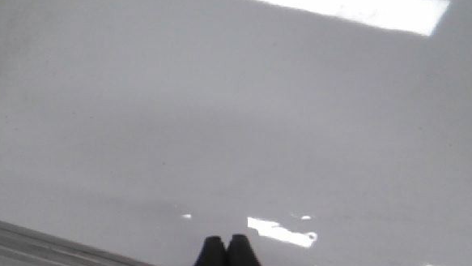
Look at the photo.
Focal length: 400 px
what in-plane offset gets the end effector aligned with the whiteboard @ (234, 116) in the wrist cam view Right: 0.003 m; up: 0.023 m.
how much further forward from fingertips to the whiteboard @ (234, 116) 0.082 m.
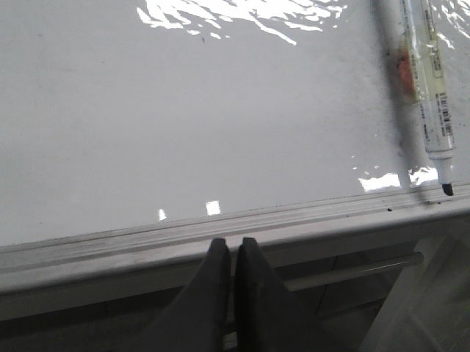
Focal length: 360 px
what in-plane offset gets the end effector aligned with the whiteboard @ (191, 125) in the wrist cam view Left: 0.021 m; up: 0.026 m.
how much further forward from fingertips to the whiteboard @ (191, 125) 0.078 m.
